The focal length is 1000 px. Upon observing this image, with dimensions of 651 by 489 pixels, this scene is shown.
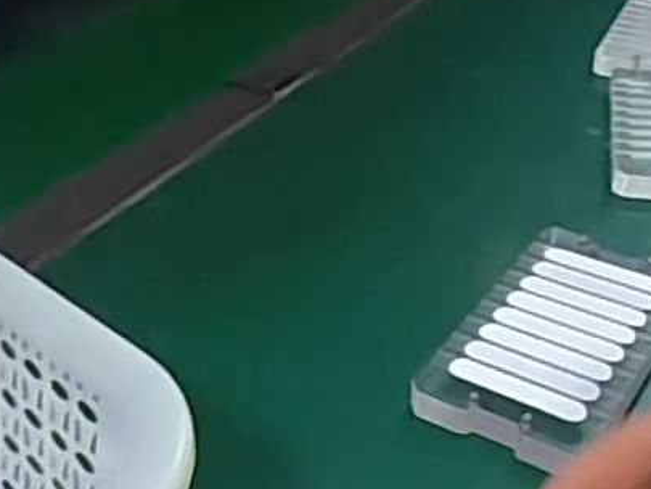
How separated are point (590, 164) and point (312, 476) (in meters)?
0.236

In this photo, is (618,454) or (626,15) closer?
(618,454)

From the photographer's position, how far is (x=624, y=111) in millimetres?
516

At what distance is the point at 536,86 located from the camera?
21.81 inches

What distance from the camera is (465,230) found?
1.479 ft

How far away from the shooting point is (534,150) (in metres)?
0.504

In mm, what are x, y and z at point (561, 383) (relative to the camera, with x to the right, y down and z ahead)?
(82, 48, 344)

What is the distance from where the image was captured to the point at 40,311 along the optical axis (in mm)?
281

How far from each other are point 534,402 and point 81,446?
152 millimetres

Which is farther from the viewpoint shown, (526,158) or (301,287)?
(526,158)

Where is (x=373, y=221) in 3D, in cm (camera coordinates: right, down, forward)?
(2.2, -1.1, 45.3)

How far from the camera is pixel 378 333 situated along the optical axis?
0.399 metres

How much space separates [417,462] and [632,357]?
3.42 inches

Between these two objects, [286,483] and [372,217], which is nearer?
[286,483]

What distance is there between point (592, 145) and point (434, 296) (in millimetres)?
147

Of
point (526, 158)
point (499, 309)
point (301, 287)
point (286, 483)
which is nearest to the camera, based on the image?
point (286, 483)

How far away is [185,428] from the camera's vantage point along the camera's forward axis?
239mm

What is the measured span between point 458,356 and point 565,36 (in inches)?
12.01

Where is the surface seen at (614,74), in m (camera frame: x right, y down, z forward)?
(0.160, -0.094, 0.545)

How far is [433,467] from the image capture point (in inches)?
13.25

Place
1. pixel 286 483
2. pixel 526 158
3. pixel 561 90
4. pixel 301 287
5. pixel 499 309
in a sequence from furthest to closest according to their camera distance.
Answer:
pixel 561 90, pixel 526 158, pixel 301 287, pixel 499 309, pixel 286 483

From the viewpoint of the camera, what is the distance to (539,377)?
34.8cm

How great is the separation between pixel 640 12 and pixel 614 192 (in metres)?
0.196
